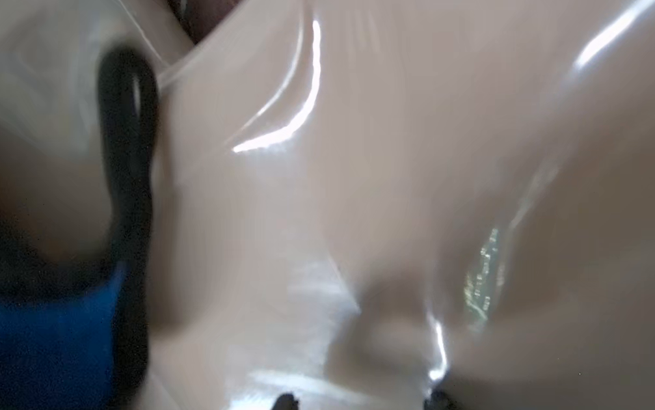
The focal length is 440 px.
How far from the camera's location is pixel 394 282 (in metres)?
0.094

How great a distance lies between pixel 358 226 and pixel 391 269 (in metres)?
0.012

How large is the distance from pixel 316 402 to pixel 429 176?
6.2 centimetres

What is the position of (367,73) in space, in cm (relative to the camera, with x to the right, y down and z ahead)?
(0.8, -2.5, 8.7)

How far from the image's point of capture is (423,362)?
9.3cm

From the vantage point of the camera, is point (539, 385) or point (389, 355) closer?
point (539, 385)

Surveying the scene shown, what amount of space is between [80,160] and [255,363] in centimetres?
7.2

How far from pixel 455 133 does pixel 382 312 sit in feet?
0.138

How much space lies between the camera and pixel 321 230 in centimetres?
10.5

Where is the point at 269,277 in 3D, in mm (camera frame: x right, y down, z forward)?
(-15, 17, 119)

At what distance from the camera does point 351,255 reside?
10.1 cm

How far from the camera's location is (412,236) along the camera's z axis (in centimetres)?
8.8

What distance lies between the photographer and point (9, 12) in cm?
13.1

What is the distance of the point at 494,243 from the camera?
7.6cm

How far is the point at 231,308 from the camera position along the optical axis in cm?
13.0
